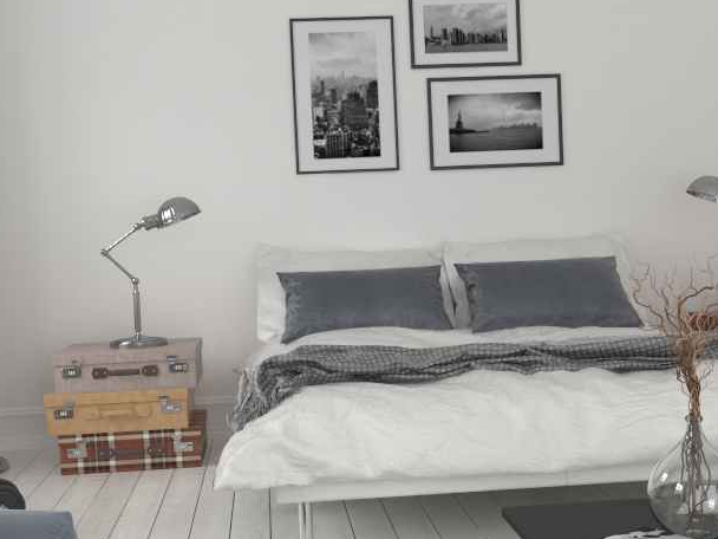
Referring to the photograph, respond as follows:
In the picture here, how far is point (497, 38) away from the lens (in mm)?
5582

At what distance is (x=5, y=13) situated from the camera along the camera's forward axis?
5.35 metres

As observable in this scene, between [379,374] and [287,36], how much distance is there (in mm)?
2420

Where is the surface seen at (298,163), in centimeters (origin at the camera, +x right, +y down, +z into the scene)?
(-32, -55, 550)

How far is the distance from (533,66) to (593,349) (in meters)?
2.29

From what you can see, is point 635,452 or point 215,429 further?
point 215,429

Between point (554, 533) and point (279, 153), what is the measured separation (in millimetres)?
3389

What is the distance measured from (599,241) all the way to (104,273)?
2.58m

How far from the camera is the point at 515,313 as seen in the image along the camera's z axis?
194 inches

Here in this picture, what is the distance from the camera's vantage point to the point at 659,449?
10.7 feet

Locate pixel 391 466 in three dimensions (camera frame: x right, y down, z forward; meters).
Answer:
(0.10, 0.60, 3.21)

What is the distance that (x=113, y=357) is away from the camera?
475 centimetres

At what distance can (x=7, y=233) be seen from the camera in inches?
212

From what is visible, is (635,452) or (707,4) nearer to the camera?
(635,452)

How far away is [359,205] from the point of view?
555 cm

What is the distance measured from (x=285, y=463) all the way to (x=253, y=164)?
2574 mm

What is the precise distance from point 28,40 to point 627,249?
3.34m

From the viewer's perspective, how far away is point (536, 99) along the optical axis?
5.61 meters

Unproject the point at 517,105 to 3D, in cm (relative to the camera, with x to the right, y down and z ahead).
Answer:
(85, -87, 560)

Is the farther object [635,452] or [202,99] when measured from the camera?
[202,99]

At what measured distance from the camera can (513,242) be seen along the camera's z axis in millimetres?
5382
